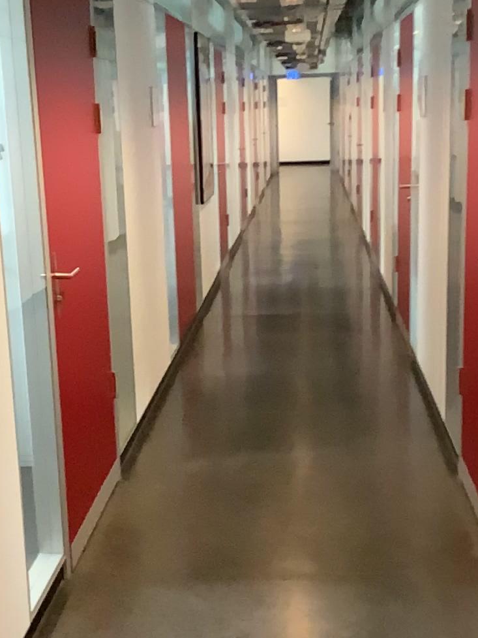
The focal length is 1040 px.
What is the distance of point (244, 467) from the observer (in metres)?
4.69

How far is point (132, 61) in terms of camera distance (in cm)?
492

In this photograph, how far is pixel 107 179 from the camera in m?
4.53

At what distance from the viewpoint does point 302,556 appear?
3.75 metres

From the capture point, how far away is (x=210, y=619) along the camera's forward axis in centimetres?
331

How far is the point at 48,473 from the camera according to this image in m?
3.48

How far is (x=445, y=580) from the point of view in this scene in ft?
11.6
